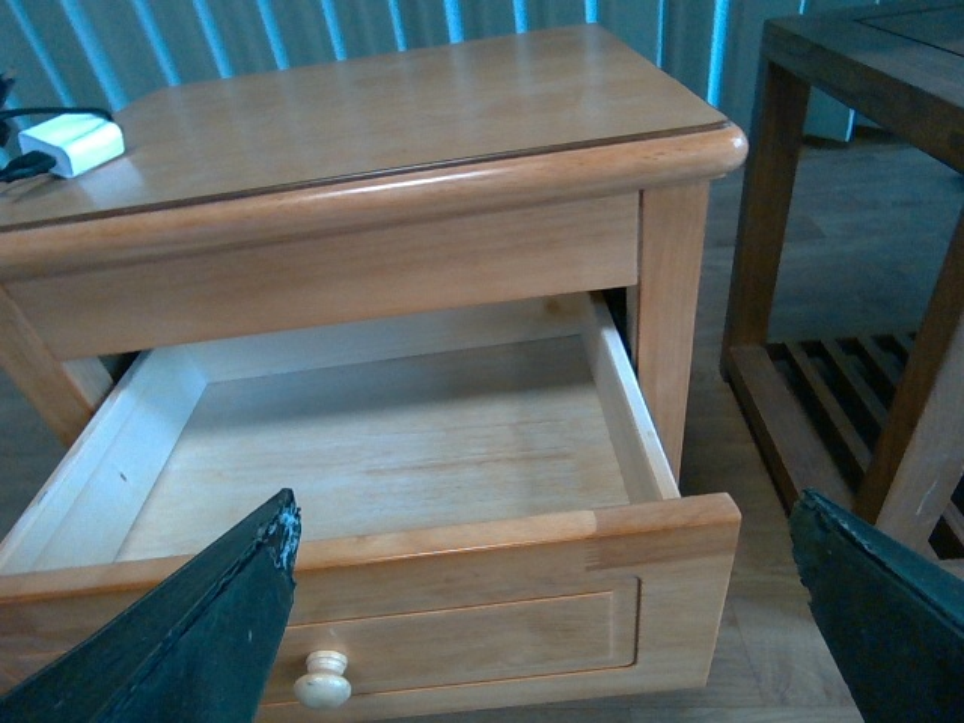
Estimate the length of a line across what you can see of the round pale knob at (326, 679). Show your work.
True size ≈ 2.1 cm
Opposite edges: (298, 679), (347, 679)
Size in pixels = 347 − 298 = 49 px
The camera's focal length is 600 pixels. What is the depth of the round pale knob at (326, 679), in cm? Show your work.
Depth = focal length × true size ÷ size in pixels = 600 × 2.1 ÷ 49 = 25.7 cm
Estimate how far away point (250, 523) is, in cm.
8.8
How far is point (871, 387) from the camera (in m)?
0.754
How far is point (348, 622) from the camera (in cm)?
26.0
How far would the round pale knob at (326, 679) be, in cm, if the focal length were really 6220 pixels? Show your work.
Depth = focal length × true size ÷ size in pixels = 6220 × 2.1 ÷ 49 = 266.6 cm
